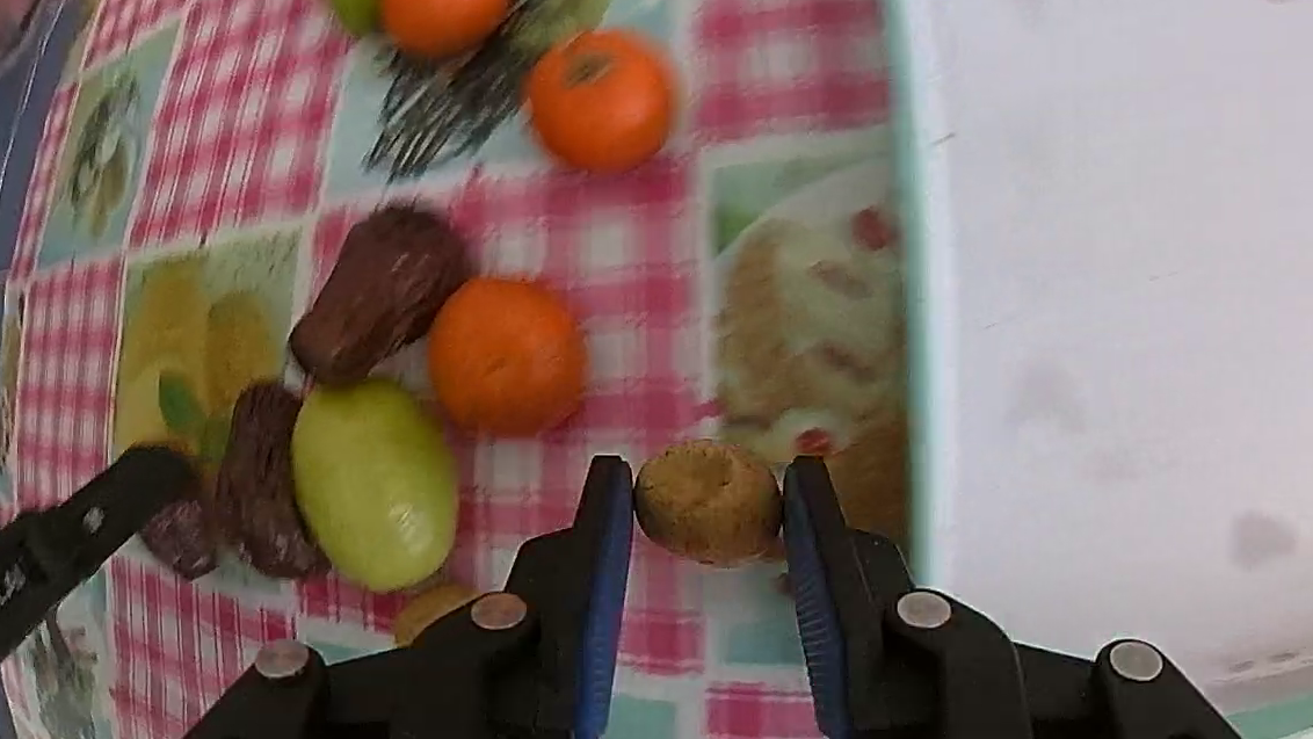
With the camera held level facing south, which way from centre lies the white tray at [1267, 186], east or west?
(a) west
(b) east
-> (a) west
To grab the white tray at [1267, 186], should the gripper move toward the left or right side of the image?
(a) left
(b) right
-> (b) right
